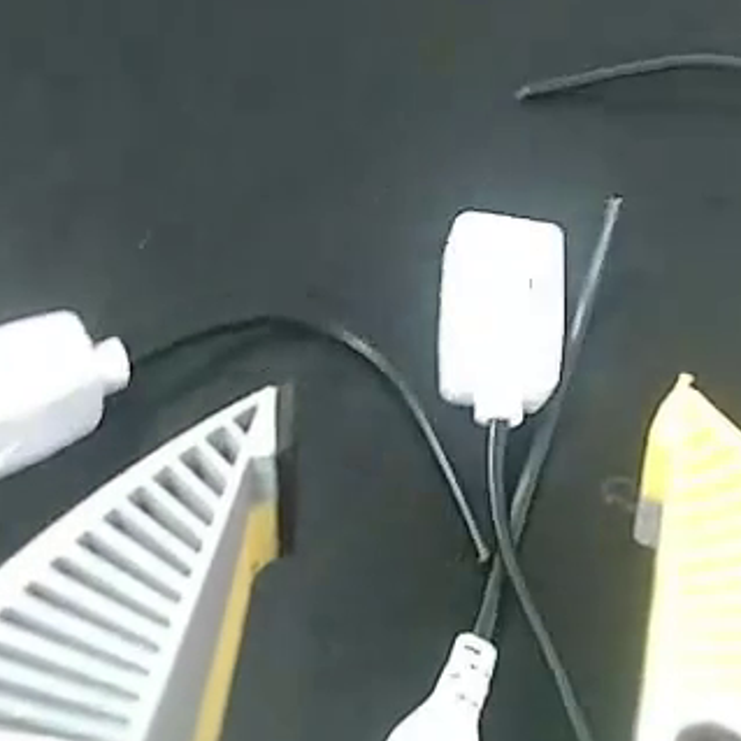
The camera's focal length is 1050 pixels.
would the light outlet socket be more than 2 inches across No
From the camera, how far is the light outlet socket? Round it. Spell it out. Eleven inches
